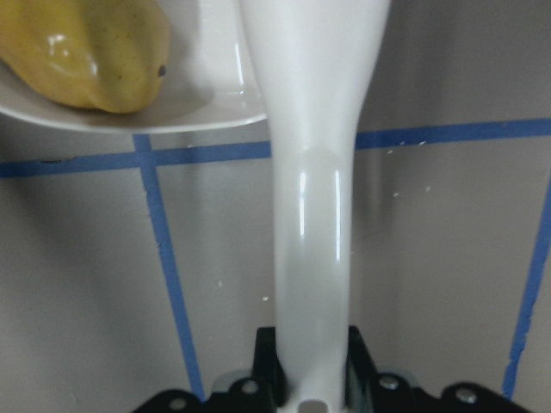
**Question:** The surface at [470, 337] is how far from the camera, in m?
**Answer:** The depth is 0.28 meters.

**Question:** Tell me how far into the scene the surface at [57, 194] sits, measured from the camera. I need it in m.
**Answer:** Somewhere near 0.25 meters.

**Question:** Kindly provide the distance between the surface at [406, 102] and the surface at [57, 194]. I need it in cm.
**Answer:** I get 21 centimeters.

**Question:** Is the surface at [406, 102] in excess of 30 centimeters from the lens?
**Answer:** no

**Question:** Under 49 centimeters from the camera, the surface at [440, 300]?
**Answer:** yes

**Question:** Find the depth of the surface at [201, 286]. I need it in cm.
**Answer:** Somewhere near 27 centimeters.

